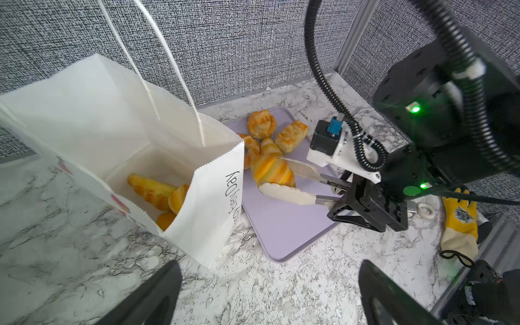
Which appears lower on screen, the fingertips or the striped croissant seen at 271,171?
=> the fingertips
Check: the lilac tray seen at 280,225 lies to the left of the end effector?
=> no
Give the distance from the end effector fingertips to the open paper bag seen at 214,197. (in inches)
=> approx. 5.3 inches
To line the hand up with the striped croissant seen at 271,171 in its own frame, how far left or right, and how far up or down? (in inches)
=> right 0.4 inches; down 2.0 inches
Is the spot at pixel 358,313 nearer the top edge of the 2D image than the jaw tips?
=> no
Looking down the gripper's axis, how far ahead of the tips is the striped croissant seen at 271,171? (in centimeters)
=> approx. 19.9 centimeters
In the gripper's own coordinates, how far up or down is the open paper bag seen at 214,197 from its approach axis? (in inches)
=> down 1.5 inches
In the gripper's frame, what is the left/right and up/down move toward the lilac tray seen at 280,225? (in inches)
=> right 1.4 inches; down 8.5 inches
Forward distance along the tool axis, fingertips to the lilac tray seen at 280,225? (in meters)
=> approx. 0.257 meters
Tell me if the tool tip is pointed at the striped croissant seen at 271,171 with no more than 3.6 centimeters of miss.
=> no
